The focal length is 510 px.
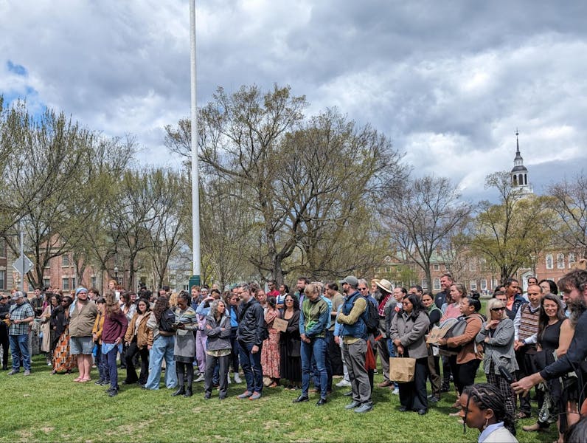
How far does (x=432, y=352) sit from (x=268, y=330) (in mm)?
3198

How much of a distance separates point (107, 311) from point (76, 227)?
17.2m

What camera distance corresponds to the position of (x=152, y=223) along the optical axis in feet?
116

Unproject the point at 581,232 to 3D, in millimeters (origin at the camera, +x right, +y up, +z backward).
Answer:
(21554, -856, -38125)

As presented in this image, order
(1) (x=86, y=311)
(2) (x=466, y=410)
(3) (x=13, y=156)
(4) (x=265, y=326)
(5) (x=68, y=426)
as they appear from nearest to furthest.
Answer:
(2) (x=466, y=410) → (5) (x=68, y=426) → (4) (x=265, y=326) → (1) (x=86, y=311) → (3) (x=13, y=156)

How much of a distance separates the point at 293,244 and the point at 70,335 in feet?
52.5

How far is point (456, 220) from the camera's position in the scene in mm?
41562

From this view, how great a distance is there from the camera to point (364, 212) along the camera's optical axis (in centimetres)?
2570

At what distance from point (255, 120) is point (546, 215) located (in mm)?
26356

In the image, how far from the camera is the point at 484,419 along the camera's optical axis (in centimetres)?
339

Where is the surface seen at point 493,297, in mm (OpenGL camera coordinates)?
(3473, -1311, -8836)

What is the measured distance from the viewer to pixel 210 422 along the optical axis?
301 inches

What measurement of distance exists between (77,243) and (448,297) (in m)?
22.7

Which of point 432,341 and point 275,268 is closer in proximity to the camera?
point 432,341

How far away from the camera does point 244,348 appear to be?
9.33 metres

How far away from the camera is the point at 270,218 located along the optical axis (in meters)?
25.4

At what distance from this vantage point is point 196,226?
17.5 metres

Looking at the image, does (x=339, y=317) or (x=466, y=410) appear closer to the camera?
(x=466, y=410)

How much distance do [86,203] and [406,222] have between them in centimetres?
2523

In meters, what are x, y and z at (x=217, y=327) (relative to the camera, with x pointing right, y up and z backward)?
(-1.40, -1.96, -9.44)

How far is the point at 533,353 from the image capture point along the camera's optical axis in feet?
25.1

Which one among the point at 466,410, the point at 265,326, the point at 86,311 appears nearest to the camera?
the point at 466,410

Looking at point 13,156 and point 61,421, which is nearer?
point 61,421
